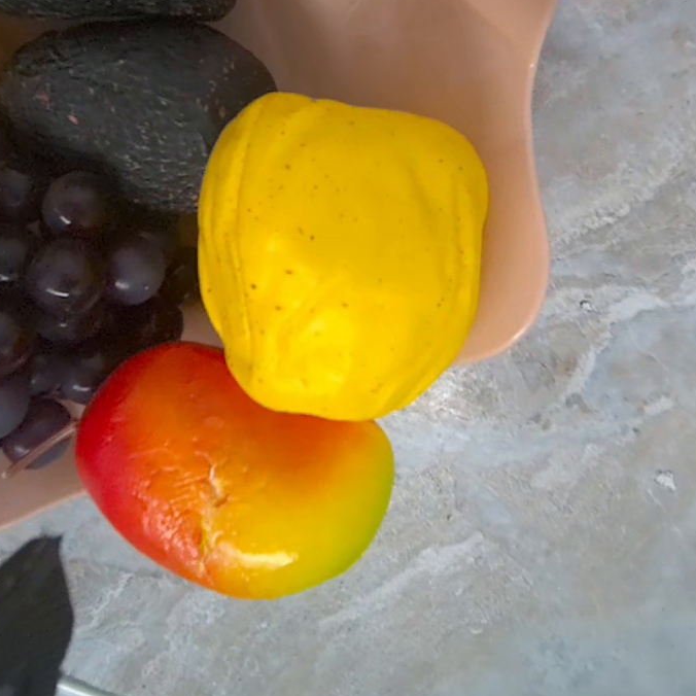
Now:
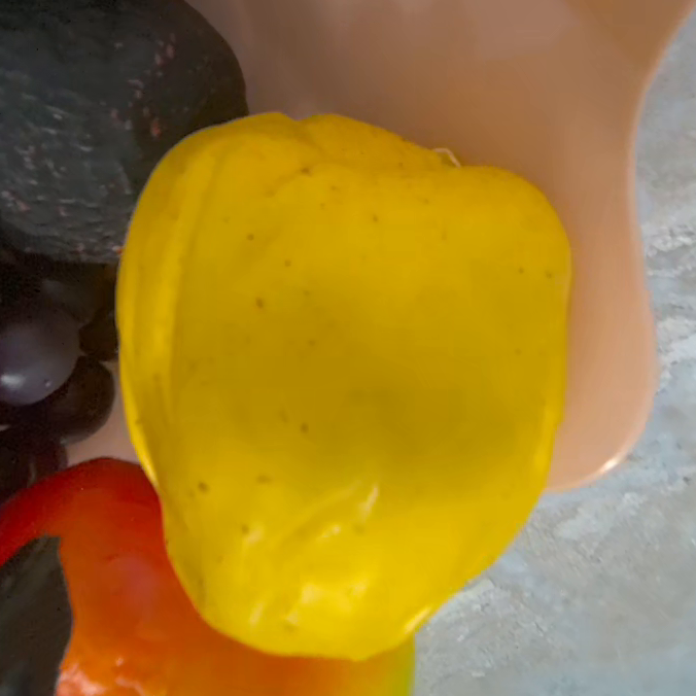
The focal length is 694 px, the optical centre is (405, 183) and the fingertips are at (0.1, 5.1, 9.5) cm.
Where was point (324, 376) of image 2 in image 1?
[322, 206]
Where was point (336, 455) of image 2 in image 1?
[331, 255]
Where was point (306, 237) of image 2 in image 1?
[313, 133]
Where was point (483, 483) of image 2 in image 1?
[420, 281]
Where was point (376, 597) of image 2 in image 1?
[357, 365]
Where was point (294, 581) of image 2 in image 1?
[306, 347]
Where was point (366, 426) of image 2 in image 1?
[348, 236]
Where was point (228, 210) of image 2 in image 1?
[269, 126]
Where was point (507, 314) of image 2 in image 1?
[432, 181]
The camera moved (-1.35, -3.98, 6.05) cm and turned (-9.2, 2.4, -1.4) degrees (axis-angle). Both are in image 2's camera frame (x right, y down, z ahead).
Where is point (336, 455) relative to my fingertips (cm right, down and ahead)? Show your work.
In image 1: (331, 255)
Lens distortion: small
Corrected for the turn = (331, 255) rotated by (9.2, -2.4, 1.4) degrees = (301, 141)
Parallax in y = 141 − 455 = -314 px
Pixels from centre = 141 − 183 = -42 px
Depth = (focal length × move down − pixels from centre × move ahead) / parallax = (694 × (-3.98) − (-42) × 6.05) / (-314) = (-2762.12 − (-254.1)) / (-314) = -2508.02 / (-314) = 8.0 cm
Right of the camera ≈ -0.8 cm
Down from the camera ≈ 2.9 cm
From the fingertips = (right, down, depth) − fingertips = (-0.8, 2.9, 8.0) − (0.1, 5.1, 9.5) = (-0.9, -2.2, -1.5) cm
Would closing now pinch that exact spot? no
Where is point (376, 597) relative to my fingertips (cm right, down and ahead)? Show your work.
In image 1: (357, 365)
Lens distortion: small
Corrected for the turn = (357, 365) rotated by (9.2, -2.4, 1.4) degrees = (326, 249)
Parallax in y = 249 − 597 = -348 px
Pixels from centre = 249 − 183 = 66 px
Depth = (focal length × move down − pixels from centre × move ahead) / parallax = (694 × (-3.98) − 66 × 6.05) / (-348) = (-2762.12 − 399.3) / (-348) = -3161.42 / (-348) = 9.1 cm
Right of the camera ≈ -0.4 cm
Down from the camera ≈ 5.1 cm
From the fingertips = (right, down, depth) − fingertips = (-0.4, 5.1, 9.1) − (0.1, 5.1, 9.5) = (-0.5, 0.0, -0.4) cm
Would closing now pinch that exact spot? yes
